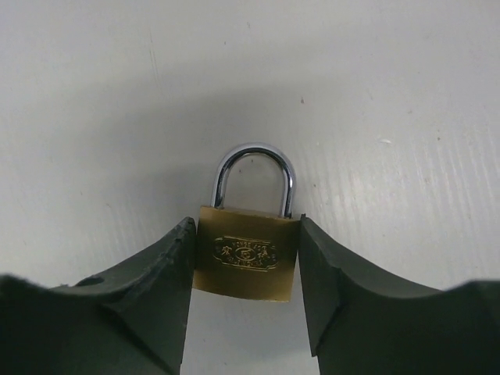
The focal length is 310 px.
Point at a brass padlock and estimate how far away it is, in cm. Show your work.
Location: (247, 248)
Edges: (242, 298), (255, 144)
Span in the image = sqrt((255 - 242)^2 + (298 - 144)^2) = 155 px
Real span ≈ 7.4 cm
Depth = focal length * real span / span in the image = 310 * 7.4 / 155 = 14.8 cm
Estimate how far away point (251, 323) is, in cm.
15.4
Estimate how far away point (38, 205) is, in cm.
15.5
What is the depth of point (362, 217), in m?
0.151
